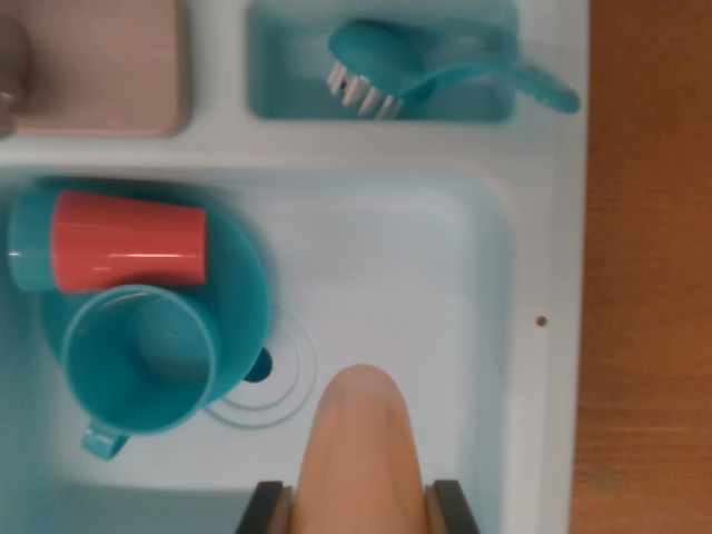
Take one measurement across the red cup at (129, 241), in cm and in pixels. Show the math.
Real size: about 3.3 cm
Opposite edges: (129, 199), (129, 283)
Apparent size = 283 - 199 = 84 px
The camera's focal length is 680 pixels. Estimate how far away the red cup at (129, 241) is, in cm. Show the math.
Distance = focal length * real size / apparent size = 680 * 3.3 / 84 = 26.7 cm
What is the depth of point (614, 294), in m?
0.336
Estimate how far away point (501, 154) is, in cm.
23.4
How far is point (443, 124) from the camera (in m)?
0.234
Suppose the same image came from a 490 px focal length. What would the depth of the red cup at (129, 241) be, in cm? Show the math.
Distance = focal length * real size / apparent size = 490 * 3.3 / 84 = 19.2 cm
